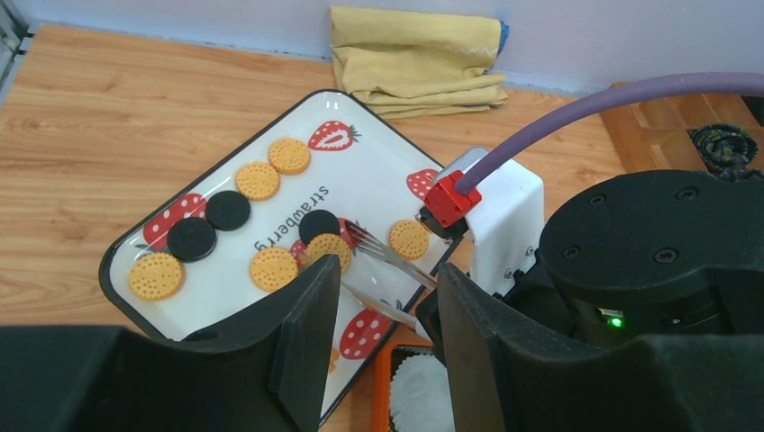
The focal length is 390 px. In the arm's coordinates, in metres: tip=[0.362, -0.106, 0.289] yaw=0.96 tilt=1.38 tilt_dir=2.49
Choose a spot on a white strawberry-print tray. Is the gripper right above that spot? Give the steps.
White strawberry-print tray: at (369, 173)
Spot straight below the gripper: (330, 367)
Offset right in the picture ~ 0.028 m
Offset up in the picture ~ 0.228 m
Picture right, in the arm's axes = (cos(yaw), sin(yaw)) = (cos(0.96), sin(0.96)) = (0.574, 0.819)
Picture up, in the arm's axes = (-sin(yaw), cos(yaw)) = (-0.819, 0.574)
Move = offset right * picture right + offset up * picture up = 0.028 * (0.574, 0.819) + 0.228 * (-0.819, 0.574) = (-0.171, 0.154) m
New position = tip + move = (0.362, -0.106) + (-0.171, 0.154) = (0.191, 0.048) m
Distance to move = sqrt((-0.171)**2 + 0.154**2) = 0.230 m
Lined up (within 0.02 m)? 0.230 >= 0.02, so no
